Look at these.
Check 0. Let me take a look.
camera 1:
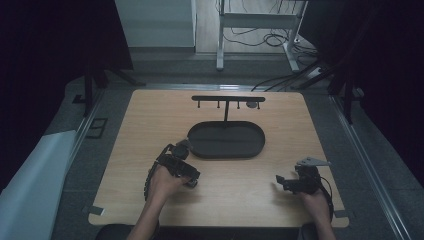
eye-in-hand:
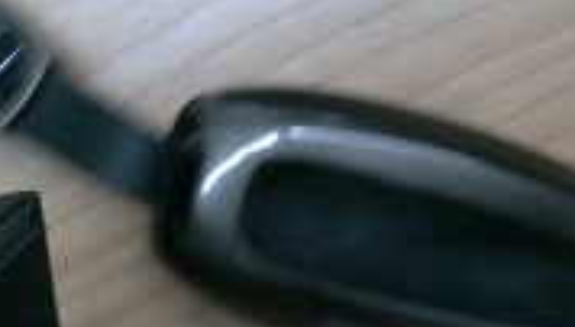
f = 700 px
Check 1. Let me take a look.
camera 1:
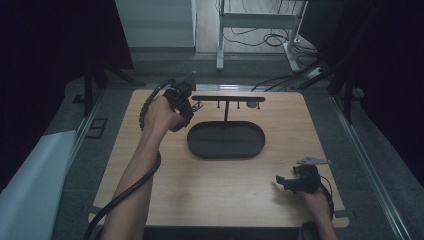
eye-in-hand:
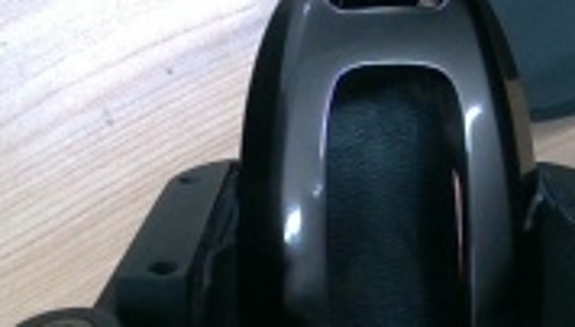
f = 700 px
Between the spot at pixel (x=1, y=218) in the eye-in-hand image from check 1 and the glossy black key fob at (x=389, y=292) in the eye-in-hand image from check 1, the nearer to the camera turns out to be the glossy black key fob at (x=389, y=292) in the eye-in-hand image from check 1.
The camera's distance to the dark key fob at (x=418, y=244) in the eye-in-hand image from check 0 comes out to 11.5 cm.
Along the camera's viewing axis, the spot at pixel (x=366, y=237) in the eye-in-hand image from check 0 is 11.4 cm out.
